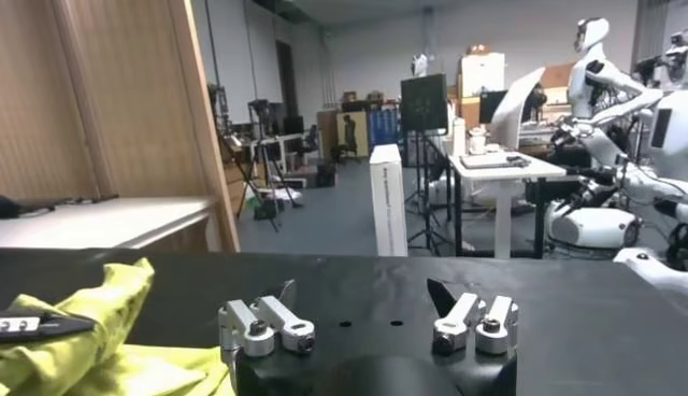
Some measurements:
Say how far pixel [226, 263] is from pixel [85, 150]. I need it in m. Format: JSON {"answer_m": 1.92}
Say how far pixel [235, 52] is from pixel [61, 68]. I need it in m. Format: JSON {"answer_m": 4.63}
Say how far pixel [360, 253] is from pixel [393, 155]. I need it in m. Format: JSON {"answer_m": 1.58}
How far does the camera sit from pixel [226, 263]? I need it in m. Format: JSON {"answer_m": 0.72}
